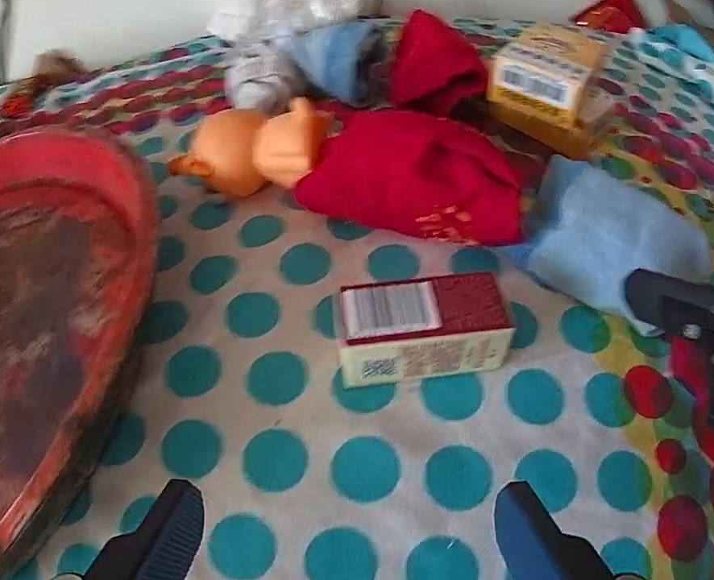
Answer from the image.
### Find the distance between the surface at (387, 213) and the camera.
The depth is 21.4 centimeters.

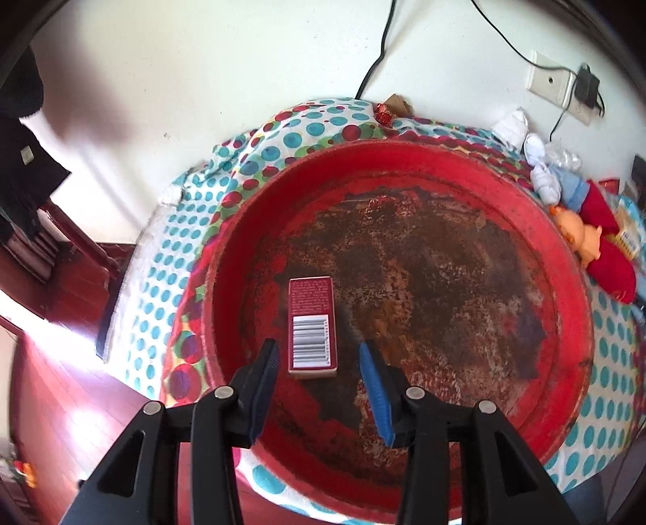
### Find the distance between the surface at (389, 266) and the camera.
The depth is 20.2 centimeters.

